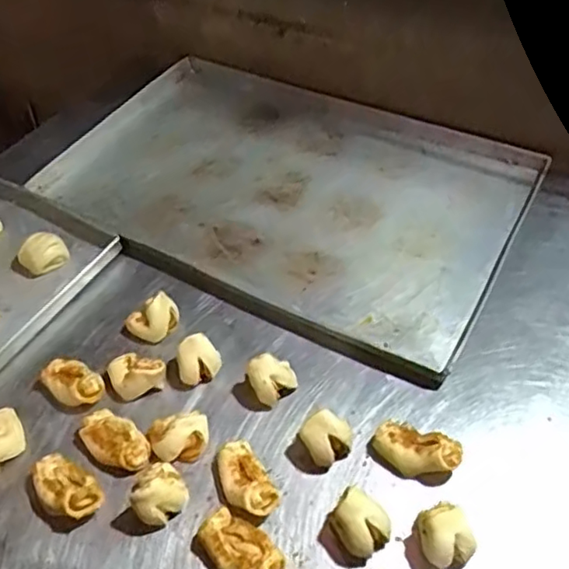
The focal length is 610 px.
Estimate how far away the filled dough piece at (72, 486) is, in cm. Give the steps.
Opposite edges: (33, 487), (100, 487)
Actual size ≈ 7.2 cm
Size in pixels = 100 - 33 = 67 px
Distance from the camera = focal length · actual size / size in pixels = 610 · 7.2 / 67 = 65.6 cm
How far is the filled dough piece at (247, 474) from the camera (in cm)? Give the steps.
Opposite edges: (223, 445), (267, 516)
Actual size ≈ 8.8 cm
Size in pixels = √((267 - 223)² + (516 - 445)²) = 84 px
Distance from the camera = focal length · actual size / size in pixels = 610 · 8.8 / 84 = 63.9 cm
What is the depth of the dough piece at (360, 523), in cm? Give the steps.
Opposite edges: (337, 502), (384, 546)
Actual size ≈ 6.2 cm
Size in pixels = √((384 - 337)² + (546 - 502)²) = 64 px
Distance from the camera = focal length · actual size / size in pixels = 610 · 6.2 / 64 = 59.1 cm
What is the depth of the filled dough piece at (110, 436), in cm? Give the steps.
Opposite edges: (90, 414), (138, 470)
Actual size ≈ 8.3 cm
Size in pixels = √((138 - 90)² + (470 - 414)²) = 74 px
Distance from the camera = focal length · actual size / size in pixels = 610 · 8.3 / 74 = 68.4 cm
